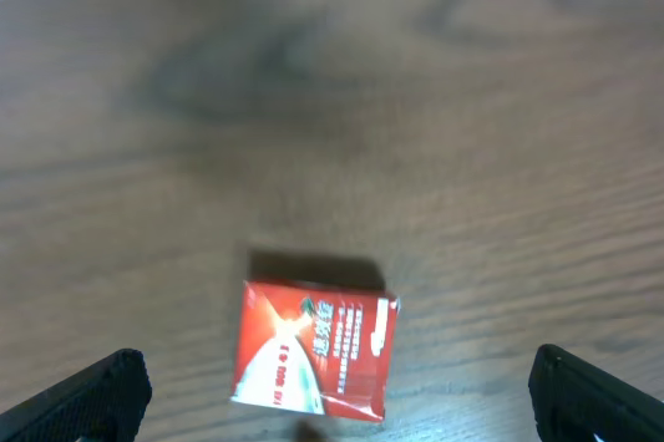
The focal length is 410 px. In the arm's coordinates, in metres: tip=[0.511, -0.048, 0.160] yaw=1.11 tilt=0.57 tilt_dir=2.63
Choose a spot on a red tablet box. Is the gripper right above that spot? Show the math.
Red tablet box: at (317, 330)
Going straight down, the gripper lands at: (319, 312)
Offset right in the image ~ -0.001 m
Offset up in the image ~ -0.011 m
Image right, in the arm's axes = (cos(yaw), sin(yaw)) = (cos(1.11), sin(1.11)) = (0.445, 0.896)
Image up, in the arm's axes = (-sin(yaw), cos(yaw)) = (-0.896, 0.445)
Move = offset right * image right + offset up * image up = -0.001 * (0.445, 0.896) + (-0.011) * (-0.896, 0.445) = (0.009, -0.006) m
Target = tip + move = (0.511, -0.048) + (0.009, -0.006) = (0.520, -0.054) m
Distance to move = sqrt(0.009**2 + (-0.006)**2) = 0.011 m
Lined up (within 0.02 m)? 0.011 < 0.02, so yes
